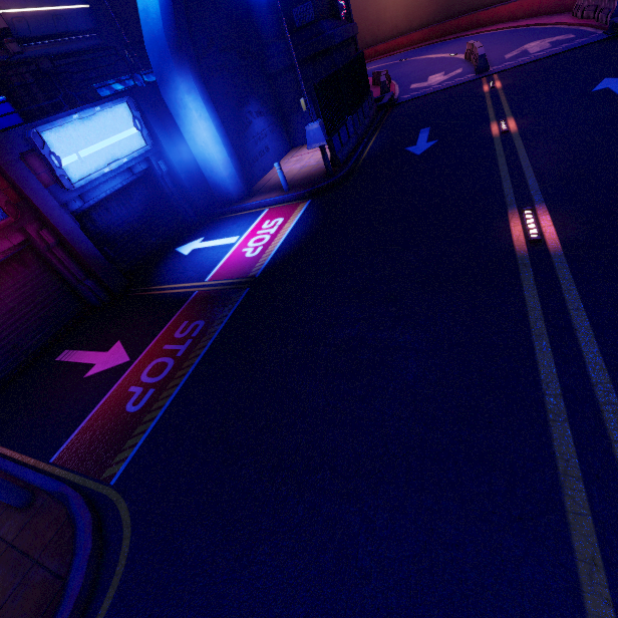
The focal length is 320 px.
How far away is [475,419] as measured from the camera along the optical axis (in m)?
3.81

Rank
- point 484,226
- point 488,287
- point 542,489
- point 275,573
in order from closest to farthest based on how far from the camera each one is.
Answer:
point 542,489 < point 275,573 < point 488,287 < point 484,226

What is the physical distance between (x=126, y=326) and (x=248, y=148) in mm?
9423

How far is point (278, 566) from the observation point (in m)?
3.39

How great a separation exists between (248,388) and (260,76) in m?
15.5

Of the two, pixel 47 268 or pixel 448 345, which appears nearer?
pixel 448 345

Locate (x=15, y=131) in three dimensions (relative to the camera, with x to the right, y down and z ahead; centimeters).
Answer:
(-741, -448, 805)

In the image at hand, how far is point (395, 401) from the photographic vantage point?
4.33 metres

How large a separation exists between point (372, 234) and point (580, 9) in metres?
22.6

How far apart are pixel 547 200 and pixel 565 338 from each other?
3.85m

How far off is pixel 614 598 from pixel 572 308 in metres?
3.27

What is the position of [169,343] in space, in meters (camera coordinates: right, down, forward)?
(-3.17, 0.78, 7.28)

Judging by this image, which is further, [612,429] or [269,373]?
[269,373]

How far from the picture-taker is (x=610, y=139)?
24.5 feet

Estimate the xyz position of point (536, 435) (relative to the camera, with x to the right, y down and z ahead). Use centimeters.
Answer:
(245, 136, 348)

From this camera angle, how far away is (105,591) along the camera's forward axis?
3.77 meters

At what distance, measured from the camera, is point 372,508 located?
11.4ft

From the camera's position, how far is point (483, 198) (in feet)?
24.4

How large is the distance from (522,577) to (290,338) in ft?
14.0

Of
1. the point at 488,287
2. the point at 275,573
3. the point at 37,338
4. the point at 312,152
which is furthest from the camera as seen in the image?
the point at 312,152

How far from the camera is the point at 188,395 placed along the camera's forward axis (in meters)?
5.78

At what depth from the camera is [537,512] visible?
301 cm
